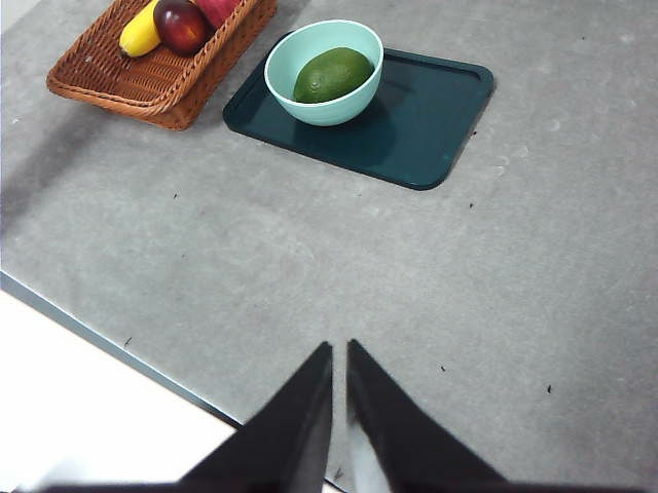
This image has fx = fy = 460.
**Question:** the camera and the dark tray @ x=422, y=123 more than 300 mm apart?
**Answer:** yes

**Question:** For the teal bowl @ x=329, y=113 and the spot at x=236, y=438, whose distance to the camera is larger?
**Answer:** teal bowl @ x=329, y=113

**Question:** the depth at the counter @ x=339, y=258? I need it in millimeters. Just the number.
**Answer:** 416

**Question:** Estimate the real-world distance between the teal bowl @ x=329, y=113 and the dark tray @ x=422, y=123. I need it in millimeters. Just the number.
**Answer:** 97

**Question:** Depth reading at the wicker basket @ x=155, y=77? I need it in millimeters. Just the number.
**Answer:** 577

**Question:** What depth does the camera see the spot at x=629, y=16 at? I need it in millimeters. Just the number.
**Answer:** 493

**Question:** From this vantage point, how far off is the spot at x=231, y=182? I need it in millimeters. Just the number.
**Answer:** 484

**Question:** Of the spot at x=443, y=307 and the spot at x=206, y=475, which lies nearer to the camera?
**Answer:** spot at x=206, y=475

